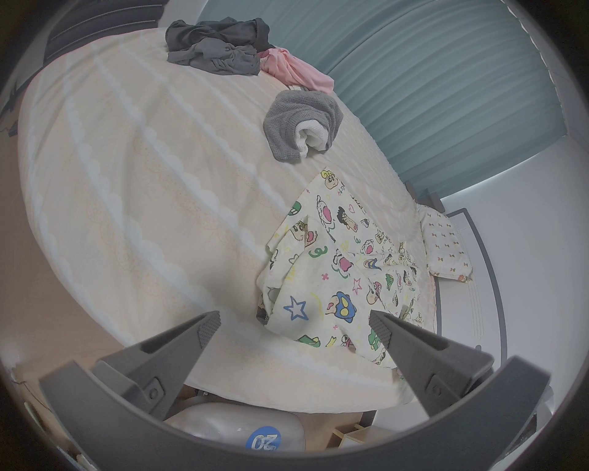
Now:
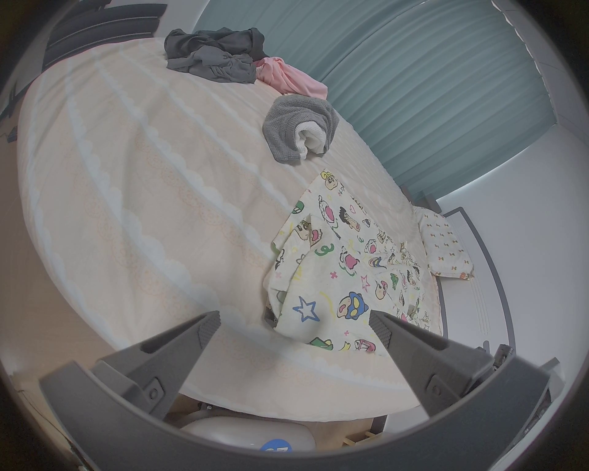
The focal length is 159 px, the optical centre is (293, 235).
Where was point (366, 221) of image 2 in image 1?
[365, 221]
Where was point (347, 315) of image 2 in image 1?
[336, 314]
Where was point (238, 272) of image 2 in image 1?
[233, 274]
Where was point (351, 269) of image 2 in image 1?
[344, 271]
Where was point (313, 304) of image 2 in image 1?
[303, 303]
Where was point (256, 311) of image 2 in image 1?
[249, 310]
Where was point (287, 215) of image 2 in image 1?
[283, 217]
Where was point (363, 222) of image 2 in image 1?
[362, 222]
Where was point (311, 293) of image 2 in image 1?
[302, 293]
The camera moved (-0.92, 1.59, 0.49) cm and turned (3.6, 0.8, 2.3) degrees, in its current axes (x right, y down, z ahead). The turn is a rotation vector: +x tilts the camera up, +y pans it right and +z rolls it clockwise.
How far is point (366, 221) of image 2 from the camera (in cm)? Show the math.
In image 1: (365, 221)
Lens distortion: small
With the camera's turn undone = (365, 221) rotated by (-3.6, -0.8, -2.3) degrees = (362, 228)
Shift in y = 228 - 221 = 7 px, too small to triangulate
Depth by eye: about 35.9 cm
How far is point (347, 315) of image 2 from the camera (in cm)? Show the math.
In image 1: (336, 314)
Lens distortion: too large to triangulate
Depth by eye: about 16.8 cm
